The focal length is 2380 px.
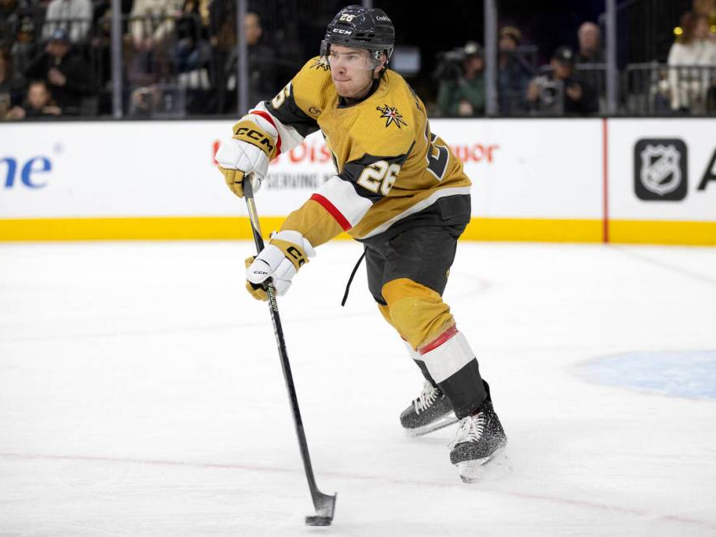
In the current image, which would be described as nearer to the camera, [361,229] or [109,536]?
[109,536]

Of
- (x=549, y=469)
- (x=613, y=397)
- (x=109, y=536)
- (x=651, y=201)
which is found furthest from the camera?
(x=651, y=201)

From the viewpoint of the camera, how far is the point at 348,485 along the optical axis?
5.91m

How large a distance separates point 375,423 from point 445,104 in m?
11.8

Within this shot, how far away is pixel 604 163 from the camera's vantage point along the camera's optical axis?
17.7m

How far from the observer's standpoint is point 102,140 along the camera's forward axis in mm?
18719

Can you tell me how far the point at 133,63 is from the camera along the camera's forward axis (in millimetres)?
19485

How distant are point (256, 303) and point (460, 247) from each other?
17.4ft

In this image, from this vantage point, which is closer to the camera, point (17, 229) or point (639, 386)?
point (639, 386)

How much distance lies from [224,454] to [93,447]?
0.41 metres

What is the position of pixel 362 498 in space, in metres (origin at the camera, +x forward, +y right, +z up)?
(5.71, 0.01, -0.55)

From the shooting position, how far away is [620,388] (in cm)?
818

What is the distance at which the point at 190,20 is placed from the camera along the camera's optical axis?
19.5 meters

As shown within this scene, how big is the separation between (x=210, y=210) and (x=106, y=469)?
1266cm

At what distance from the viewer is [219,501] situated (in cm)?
562

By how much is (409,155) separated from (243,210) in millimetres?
12473

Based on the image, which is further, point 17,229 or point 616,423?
point 17,229

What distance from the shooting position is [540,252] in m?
16.7

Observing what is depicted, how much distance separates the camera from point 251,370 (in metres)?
8.89

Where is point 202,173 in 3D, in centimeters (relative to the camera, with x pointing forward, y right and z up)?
(1873, -122, 74)

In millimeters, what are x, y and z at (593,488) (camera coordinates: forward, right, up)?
(5844, 579, -540)

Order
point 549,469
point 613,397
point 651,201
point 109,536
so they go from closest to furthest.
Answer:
point 109,536
point 549,469
point 613,397
point 651,201

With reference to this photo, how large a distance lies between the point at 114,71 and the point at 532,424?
40.9 feet
